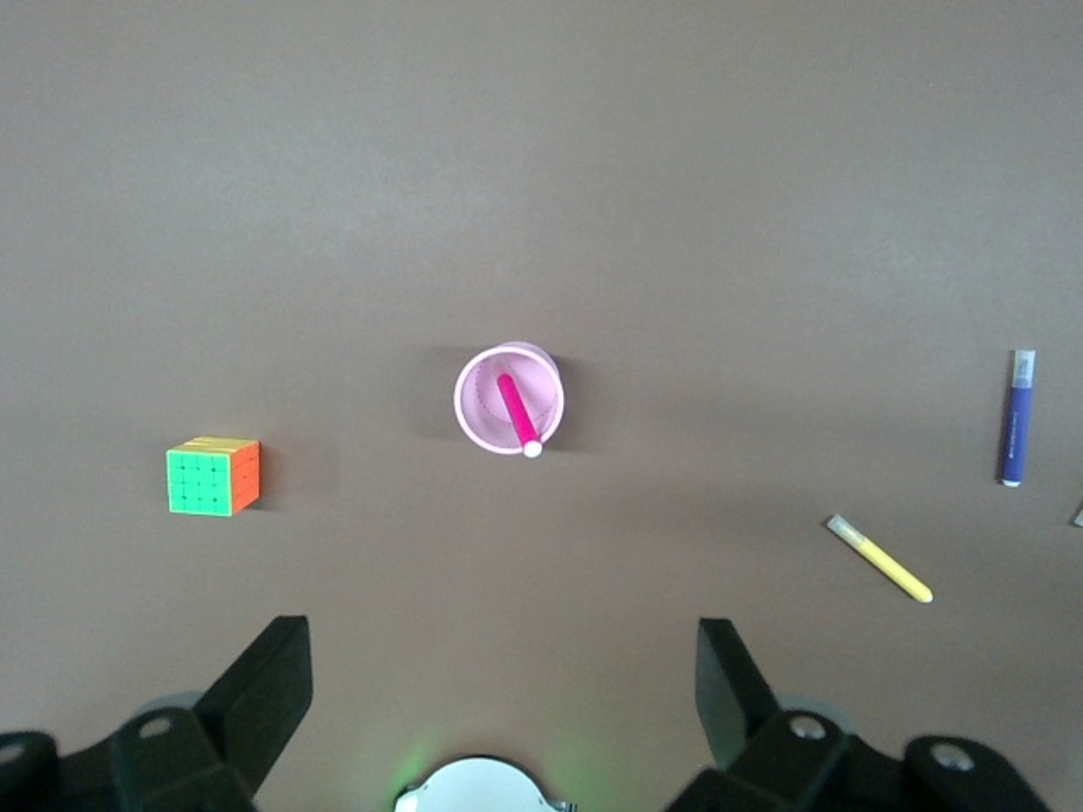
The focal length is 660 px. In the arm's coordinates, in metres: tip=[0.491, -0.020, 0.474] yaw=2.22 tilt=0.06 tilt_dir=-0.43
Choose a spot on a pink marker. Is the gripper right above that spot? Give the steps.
Pink marker: pixel (525, 430)
Spot straight below the gripper: (562, 419)
Error right in the image: about -0.028 m
Error up in the image: about 0.005 m
Image right, in the arm's axes = (cos(yaw), sin(yaw)) = (cos(2.22), sin(2.22)) = (-0.605, 0.797)
Image up, in the arm's axes = (-sin(yaw), cos(yaw)) = (-0.797, -0.605)
Move = error right * image right + error up * image up = -0.028 * (-0.605, 0.797) + 0.005 * (-0.797, -0.605) = (0.013, -0.025) m
New position = tip + move = (0.491, -0.020) + (0.013, -0.025) = (0.504, -0.045) m
Distance to move = sqrt(0.013^2 + (-0.025)^2) = 0.028 m
Lined up (within 0.02 m)? 0.028 >= 0.02, so no
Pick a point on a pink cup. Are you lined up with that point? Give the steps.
Pink cup: pixel (483, 415)
Spot straight below the gripper: (562, 419)
Error right in the image: about -0.071 m
Error up in the image: about 0.010 m
Image right, in the arm's axes = (cos(yaw), sin(yaw)) = (cos(2.22), sin(2.22)) = (-0.605, 0.797)
Image up, in the arm's axes = (-sin(yaw), cos(yaw)) = (-0.797, -0.605)
Move = error right * image right + error up * image up = -0.071 * (-0.605, 0.797) + 0.010 * (-0.797, -0.605) = (0.035, -0.063) m
New position = tip + move = (0.491, -0.020) + (0.035, -0.063) = (0.526, -0.083) m
Distance to move = sqrt(0.035^2 + (-0.063)^2) = 0.072 m
Lined up (within 0.02 m)? 0.072 >= 0.02, so no
